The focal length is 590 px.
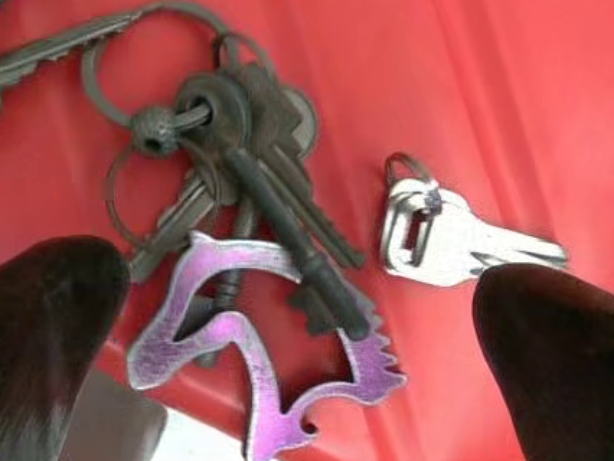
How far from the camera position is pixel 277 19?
0.418ft

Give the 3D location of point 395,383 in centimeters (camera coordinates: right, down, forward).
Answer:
(1.9, 3.4, 12.8)

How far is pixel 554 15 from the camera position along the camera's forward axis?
5.88 inches

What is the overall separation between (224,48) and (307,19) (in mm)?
22

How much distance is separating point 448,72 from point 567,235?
0.050 meters

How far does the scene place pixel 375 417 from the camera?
0.429 feet

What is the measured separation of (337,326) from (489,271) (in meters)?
0.032

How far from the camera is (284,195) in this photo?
115mm

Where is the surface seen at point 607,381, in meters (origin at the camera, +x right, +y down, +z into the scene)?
(0.034, 0.017, 0.069)

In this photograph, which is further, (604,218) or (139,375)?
(604,218)

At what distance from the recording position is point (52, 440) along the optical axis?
0.072 metres

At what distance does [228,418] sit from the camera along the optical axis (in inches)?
4.73

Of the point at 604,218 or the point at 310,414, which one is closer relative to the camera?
the point at 310,414

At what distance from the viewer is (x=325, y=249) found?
0.119 m

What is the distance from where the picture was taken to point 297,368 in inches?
4.80

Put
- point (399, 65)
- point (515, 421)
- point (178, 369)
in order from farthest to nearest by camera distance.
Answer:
point (399, 65)
point (178, 369)
point (515, 421)

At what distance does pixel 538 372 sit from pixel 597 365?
0.012 m
